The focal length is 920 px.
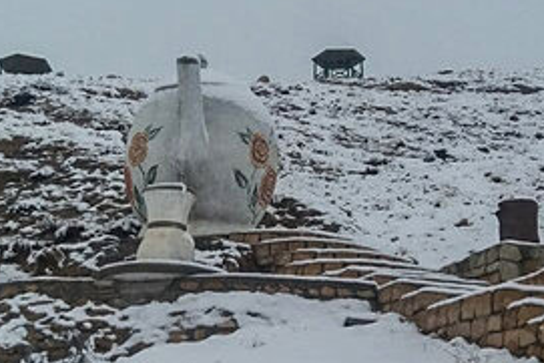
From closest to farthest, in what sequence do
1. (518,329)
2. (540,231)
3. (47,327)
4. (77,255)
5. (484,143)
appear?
(518,329) < (47,327) < (77,255) < (540,231) < (484,143)

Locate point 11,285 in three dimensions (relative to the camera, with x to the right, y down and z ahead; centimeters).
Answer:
(-332, 132, 1144)

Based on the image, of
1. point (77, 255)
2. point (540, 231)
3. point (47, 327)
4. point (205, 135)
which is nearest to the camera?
point (47, 327)

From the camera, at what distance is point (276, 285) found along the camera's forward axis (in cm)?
1126

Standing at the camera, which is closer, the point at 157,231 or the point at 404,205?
the point at 157,231

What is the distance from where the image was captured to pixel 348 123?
35358mm

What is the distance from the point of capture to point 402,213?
24.5 meters

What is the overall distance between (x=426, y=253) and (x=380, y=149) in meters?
11.7

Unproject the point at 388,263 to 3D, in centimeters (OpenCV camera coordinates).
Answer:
(176, 126, 1420)

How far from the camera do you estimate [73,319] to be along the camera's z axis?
10.7m

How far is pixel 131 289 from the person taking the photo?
1107cm

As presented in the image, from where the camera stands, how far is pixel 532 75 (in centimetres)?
4732

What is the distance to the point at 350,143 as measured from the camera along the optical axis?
106 ft

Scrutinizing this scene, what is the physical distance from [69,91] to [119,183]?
1244 centimetres

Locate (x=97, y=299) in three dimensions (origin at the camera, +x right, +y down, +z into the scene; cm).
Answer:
(-213, 144, 1106)

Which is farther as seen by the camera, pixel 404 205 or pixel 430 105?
pixel 430 105

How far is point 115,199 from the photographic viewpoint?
20494 millimetres

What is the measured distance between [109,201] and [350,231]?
5653mm

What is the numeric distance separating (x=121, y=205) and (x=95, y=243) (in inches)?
96.2

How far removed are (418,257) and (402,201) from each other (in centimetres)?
555

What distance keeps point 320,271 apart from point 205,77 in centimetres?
348

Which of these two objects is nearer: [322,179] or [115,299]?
[115,299]

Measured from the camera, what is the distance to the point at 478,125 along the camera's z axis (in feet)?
118
